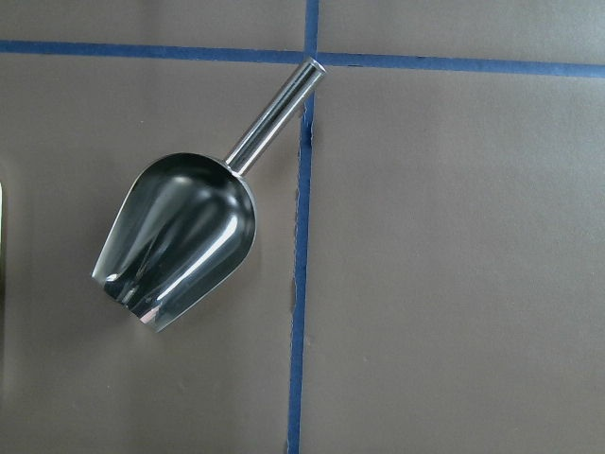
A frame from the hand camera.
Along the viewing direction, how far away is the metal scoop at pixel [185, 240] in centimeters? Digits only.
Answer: 32.9
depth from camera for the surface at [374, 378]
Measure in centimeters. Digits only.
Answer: 36.1
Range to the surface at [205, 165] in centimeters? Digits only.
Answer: 31.5
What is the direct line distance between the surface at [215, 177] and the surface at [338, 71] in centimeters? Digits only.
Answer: 13.3
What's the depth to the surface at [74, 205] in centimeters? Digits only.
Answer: 35.4
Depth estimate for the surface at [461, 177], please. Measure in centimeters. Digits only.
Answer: 35.5
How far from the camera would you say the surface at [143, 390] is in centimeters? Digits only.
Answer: 36.0
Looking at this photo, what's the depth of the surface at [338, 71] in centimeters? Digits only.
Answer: 35.2
